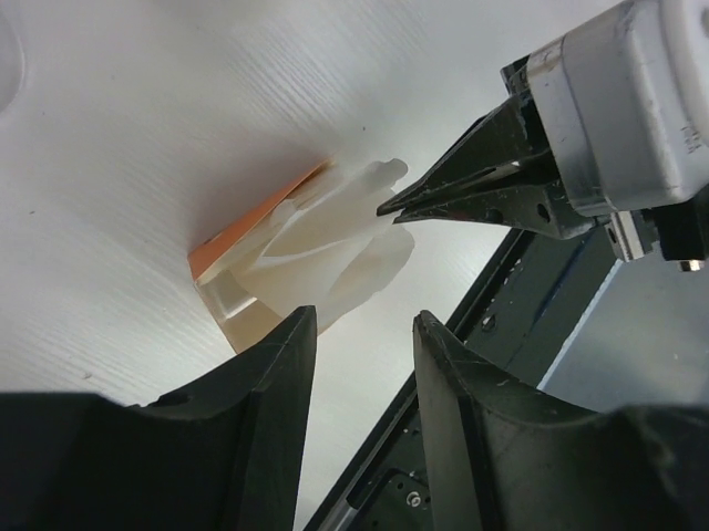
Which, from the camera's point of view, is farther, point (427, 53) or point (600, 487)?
point (427, 53)

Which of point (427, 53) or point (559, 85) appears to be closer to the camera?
point (559, 85)

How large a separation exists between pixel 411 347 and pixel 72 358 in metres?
0.256

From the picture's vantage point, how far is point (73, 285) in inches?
10.43

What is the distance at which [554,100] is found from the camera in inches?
3.86

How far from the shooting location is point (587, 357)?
0.491 m

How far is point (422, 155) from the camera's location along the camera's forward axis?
35.5 centimetres

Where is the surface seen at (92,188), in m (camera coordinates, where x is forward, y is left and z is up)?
(0.260, 0.162, 0.047)

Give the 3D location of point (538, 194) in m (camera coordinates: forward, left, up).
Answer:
(0.155, -0.064, 0.026)

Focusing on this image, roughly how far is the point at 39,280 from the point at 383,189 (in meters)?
0.213

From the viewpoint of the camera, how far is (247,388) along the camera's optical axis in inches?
3.20

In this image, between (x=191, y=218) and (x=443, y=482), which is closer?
(x=443, y=482)

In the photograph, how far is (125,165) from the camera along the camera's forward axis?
26.5 cm

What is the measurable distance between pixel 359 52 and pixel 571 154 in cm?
25.6

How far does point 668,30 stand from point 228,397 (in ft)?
0.343

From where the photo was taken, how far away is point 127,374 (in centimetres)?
28.8

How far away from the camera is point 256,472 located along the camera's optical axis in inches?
2.91
